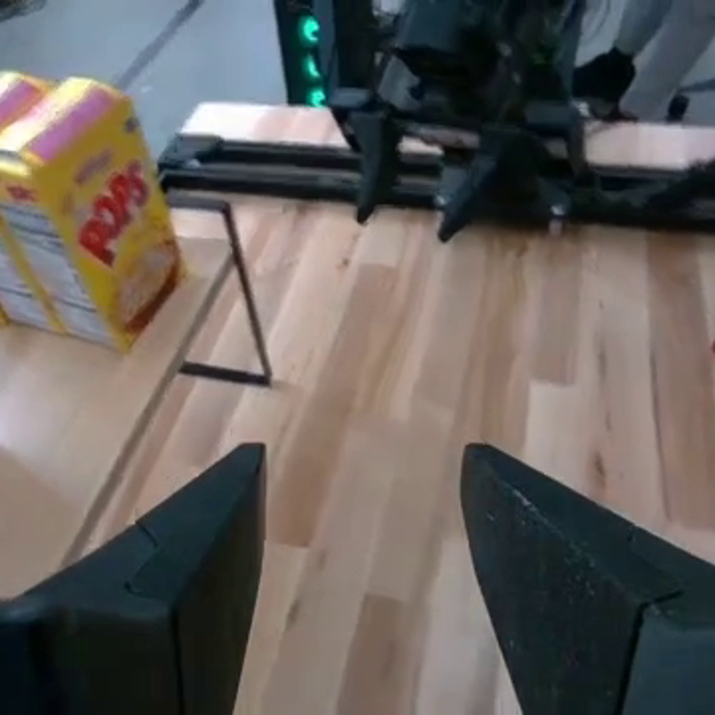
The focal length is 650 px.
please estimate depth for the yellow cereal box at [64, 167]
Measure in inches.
11.6
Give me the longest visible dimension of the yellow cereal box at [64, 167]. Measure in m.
0.126
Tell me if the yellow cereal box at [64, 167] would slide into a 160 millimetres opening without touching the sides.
yes
